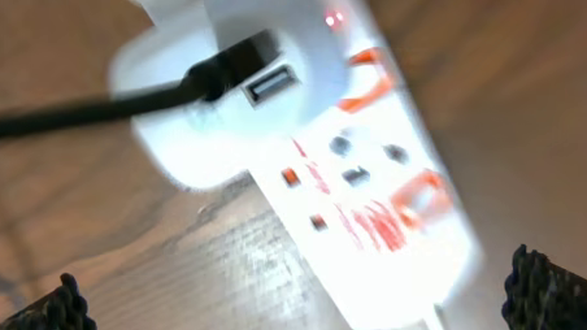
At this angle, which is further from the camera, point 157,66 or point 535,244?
point 535,244

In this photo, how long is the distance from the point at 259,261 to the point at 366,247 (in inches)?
2.35

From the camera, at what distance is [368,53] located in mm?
148

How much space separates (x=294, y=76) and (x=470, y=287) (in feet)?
0.509

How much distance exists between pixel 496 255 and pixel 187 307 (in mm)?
156

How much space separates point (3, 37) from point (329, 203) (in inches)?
5.98

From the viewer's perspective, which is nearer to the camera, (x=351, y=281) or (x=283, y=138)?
(x=283, y=138)

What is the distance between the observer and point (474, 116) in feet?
0.585

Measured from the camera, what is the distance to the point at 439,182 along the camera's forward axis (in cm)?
16.7

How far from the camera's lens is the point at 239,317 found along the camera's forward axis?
22.0 centimetres

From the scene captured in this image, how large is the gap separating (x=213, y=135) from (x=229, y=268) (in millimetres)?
105

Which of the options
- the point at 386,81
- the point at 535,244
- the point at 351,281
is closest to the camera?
the point at 386,81

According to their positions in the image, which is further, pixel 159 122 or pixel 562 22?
pixel 562 22

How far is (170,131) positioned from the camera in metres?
0.124

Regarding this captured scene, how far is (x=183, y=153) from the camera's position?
12.8 cm

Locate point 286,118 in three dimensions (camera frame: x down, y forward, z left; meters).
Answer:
(-0.013, 0.121, 0.002)

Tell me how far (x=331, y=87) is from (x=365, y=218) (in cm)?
6.7

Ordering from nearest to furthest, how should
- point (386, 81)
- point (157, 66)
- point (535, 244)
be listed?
point (157, 66) → point (386, 81) → point (535, 244)

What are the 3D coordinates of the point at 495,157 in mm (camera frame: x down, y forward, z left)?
(-3, 185, -88)

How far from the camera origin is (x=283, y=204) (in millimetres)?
168

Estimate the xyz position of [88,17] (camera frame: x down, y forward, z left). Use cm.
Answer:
(-6.0, 16.7, 8.3)

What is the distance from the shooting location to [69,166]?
19.1 centimetres

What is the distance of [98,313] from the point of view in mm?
222
